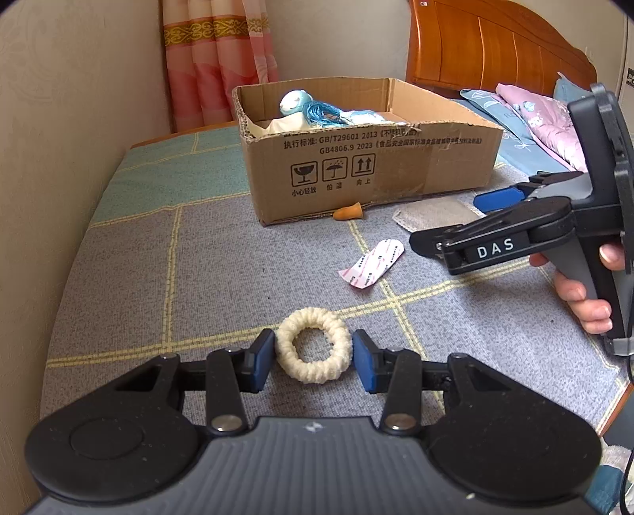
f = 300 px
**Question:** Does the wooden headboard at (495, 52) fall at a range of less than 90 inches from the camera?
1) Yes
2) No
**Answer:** 1

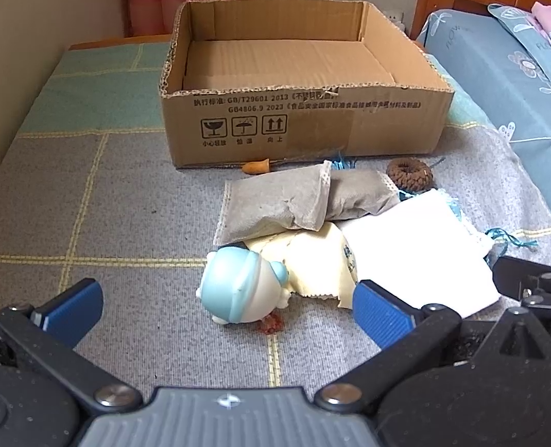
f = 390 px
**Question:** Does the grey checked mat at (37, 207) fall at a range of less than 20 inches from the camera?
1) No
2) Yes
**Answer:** 2

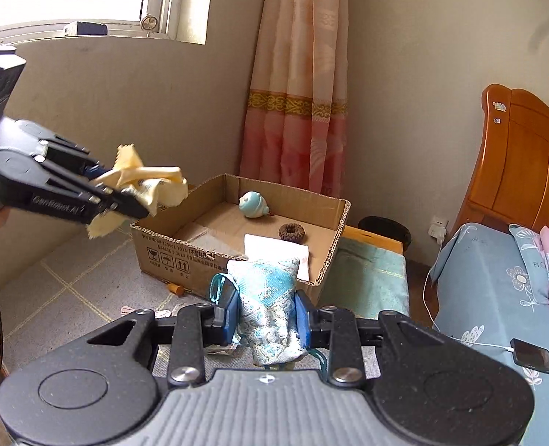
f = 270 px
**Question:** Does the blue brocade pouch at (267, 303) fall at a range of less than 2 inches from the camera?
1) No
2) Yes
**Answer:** 1

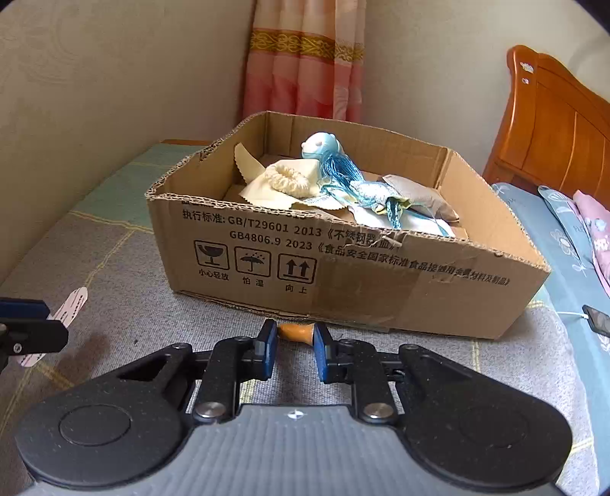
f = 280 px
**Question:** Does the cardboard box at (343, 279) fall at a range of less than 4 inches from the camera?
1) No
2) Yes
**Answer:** 1

